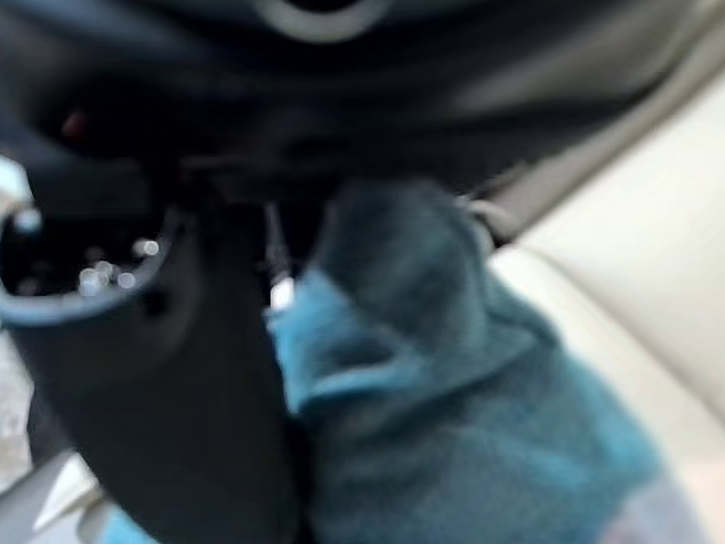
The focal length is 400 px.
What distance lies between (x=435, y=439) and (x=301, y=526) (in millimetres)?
37

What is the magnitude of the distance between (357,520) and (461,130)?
8.6 cm

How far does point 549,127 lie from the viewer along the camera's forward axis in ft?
0.197

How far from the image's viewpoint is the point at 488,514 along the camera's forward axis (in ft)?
0.304

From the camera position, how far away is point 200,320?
0.213 ft

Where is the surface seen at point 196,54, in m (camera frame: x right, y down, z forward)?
(-0.019, -0.025, 0.047)

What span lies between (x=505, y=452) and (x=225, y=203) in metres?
0.082

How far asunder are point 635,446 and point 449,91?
0.121m

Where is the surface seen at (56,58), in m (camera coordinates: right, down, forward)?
(-0.036, -0.025, 0.047)

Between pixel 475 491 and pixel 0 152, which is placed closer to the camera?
pixel 0 152

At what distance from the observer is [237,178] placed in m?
0.065

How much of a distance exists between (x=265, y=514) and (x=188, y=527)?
0.015m

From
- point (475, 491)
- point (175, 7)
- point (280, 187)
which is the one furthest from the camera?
point (475, 491)

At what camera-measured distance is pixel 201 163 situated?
0.061 m

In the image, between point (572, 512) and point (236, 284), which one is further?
point (572, 512)

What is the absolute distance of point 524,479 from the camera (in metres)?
0.094

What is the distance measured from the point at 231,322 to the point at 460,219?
0.164 feet

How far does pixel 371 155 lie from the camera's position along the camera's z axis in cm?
6.4

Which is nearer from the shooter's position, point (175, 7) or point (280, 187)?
point (175, 7)

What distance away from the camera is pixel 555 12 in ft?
0.153

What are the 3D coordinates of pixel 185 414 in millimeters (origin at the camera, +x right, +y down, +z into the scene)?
(-31, 25, 69)

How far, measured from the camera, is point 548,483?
99 millimetres

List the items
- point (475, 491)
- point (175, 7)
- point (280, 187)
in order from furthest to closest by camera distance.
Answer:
1. point (475, 491)
2. point (280, 187)
3. point (175, 7)
